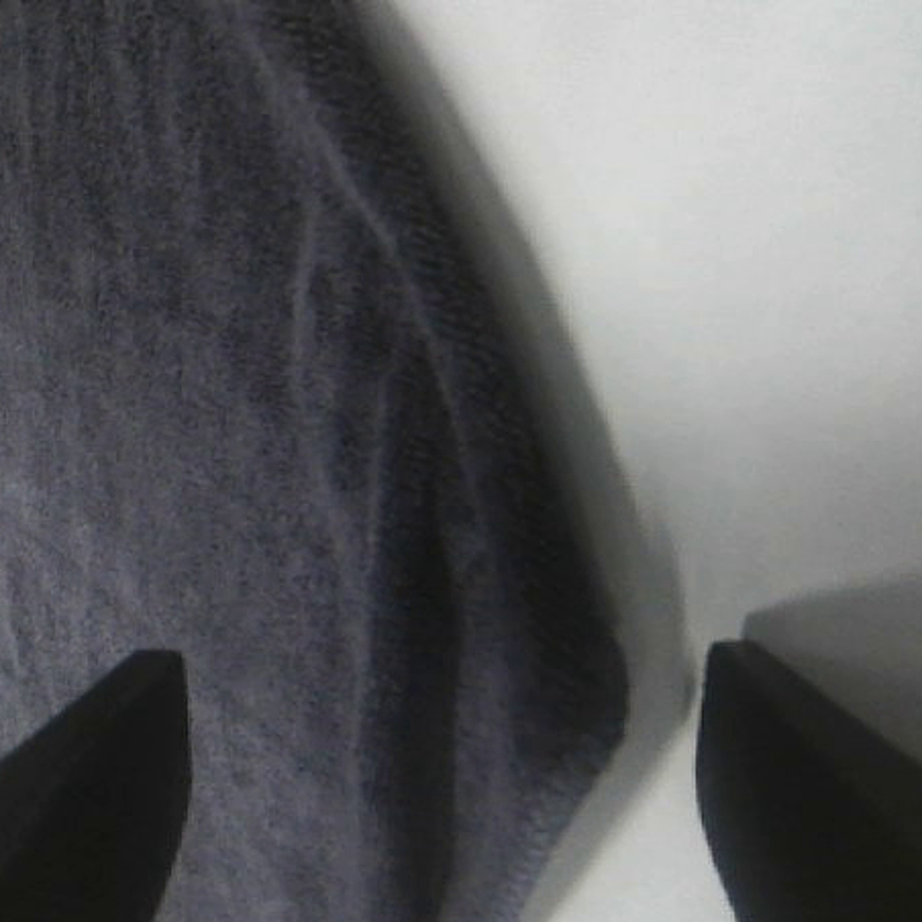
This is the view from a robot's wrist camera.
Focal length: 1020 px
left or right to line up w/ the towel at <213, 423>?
left
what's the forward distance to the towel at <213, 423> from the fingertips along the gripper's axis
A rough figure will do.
approx. 9 centimetres
